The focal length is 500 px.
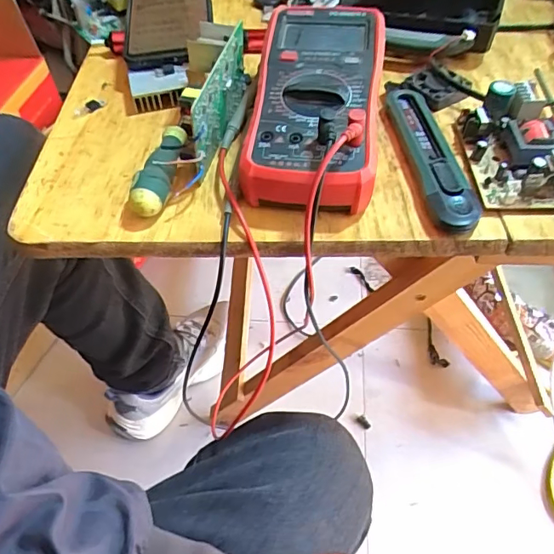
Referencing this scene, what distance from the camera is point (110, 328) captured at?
23.73 inches

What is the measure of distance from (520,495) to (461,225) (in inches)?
23.65

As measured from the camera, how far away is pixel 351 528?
37.7 centimetres

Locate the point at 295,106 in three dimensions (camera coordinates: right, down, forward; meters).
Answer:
(0.013, -0.116, 0.339)

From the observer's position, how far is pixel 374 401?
2.736 feet

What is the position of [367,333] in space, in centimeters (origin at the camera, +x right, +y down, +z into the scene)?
(10.4, 6.5, 57.5)

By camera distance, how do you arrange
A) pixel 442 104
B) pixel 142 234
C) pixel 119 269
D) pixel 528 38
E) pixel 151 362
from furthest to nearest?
pixel 151 362
pixel 119 269
pixel 528 38
pixel 442 104
pixel 142 234

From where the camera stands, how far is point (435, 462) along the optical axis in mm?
766

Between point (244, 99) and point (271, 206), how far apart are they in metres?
0.117

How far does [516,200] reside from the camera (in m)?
0.323

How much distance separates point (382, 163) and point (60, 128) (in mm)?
255

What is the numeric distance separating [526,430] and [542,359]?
0.122m

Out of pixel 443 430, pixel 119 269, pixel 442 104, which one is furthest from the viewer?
pixel 443 430

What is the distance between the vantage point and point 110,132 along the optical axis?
392mm

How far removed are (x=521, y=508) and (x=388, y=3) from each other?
689mm

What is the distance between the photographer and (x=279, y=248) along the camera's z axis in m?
0.324

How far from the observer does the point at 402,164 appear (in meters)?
0.362

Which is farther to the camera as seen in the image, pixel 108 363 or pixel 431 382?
pixel 431 382

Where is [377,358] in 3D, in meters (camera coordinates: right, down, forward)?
(0.176, 0.143, 0.875)

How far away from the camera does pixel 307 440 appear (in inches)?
15.81

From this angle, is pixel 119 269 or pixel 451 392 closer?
pixel 119 269

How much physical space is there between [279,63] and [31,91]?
85.0 centimetres

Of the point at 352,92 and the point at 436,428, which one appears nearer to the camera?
the point at 352,92
